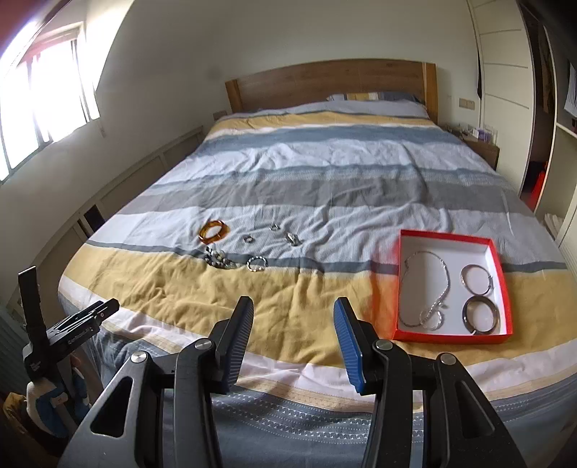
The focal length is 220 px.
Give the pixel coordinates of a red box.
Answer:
[501, 284]

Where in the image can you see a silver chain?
(429,288)

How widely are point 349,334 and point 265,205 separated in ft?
1.740

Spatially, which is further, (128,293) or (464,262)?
(128,293)

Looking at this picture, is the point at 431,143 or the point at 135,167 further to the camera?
the point at 135,167

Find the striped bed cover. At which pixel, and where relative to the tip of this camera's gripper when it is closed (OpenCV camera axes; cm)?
[325,172], offset (10.0, -27.0, 55.8)

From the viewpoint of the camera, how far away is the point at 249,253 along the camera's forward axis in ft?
1.497

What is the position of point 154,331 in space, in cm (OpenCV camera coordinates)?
(-25.6, 15.8, 32.8)

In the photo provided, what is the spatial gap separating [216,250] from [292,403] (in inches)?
14.23

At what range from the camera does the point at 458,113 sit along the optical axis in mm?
1291

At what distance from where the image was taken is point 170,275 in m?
0.438

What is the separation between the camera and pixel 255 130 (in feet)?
4.490

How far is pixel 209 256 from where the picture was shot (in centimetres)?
47.7

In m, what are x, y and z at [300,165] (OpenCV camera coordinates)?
(0.025, -0.288, 0.769)

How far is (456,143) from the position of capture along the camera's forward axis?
0.784 meters

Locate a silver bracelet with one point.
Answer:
(256, 264)

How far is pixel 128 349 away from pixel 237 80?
2.158 meters

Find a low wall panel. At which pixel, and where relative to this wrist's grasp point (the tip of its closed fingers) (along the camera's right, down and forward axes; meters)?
(119,187), offset (-1.314, -0.477, 1.120)

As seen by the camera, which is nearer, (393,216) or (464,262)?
(464,262)

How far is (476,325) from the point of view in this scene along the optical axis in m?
0.246

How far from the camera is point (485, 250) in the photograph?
322 millimetres

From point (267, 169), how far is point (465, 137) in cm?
157.7

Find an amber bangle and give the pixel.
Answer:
[213, 230]
